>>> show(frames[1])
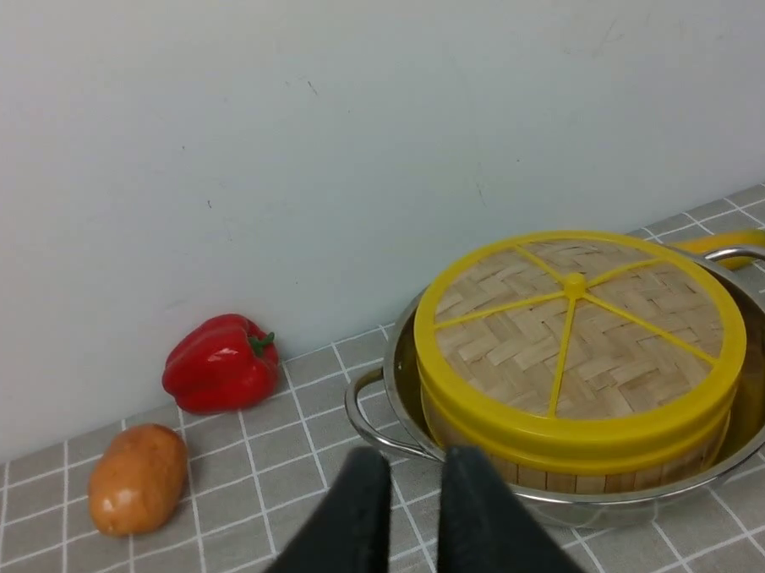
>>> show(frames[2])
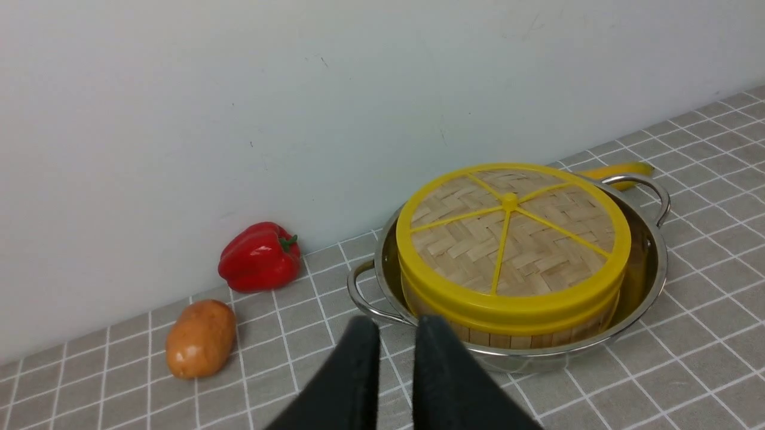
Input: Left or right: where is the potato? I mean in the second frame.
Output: left
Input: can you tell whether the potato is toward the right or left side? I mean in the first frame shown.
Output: left
